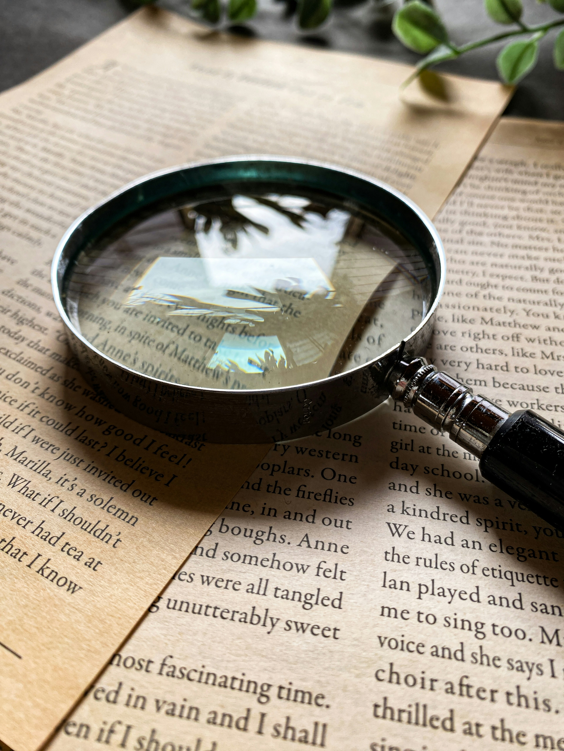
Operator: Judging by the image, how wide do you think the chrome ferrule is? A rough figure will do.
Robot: 11 millimeters
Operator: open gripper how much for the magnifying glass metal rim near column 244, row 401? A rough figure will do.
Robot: 79 millimeters
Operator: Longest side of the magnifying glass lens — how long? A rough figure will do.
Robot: 86 millimeters
